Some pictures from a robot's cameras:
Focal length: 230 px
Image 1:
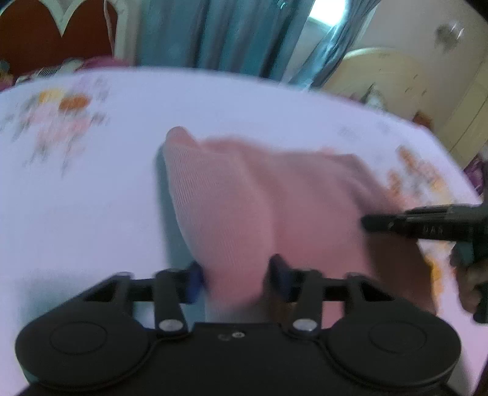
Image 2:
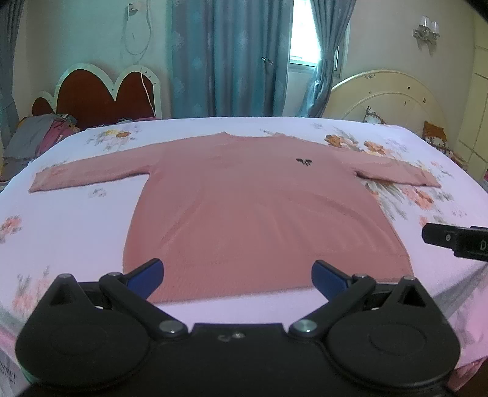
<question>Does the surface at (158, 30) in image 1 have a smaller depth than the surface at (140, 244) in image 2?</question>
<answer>no</answer>
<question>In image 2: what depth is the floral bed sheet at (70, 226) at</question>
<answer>roughly 36 cm</answer>
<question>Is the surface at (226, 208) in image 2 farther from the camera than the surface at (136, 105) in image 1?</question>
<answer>yes</answer>
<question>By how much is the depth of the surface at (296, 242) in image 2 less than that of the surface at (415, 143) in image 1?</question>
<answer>30 cm</answer>
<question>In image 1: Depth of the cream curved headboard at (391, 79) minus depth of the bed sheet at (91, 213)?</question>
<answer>roughly 115 cm</answer>
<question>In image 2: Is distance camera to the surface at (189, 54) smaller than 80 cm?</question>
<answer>no</answer>
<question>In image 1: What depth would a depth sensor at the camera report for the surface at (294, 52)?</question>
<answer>roughly 120 cm</answer>
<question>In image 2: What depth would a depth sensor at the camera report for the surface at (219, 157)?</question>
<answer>roughly 60 cm</answer>
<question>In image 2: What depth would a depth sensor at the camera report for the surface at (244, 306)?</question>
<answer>roughly 27 cm</answer>
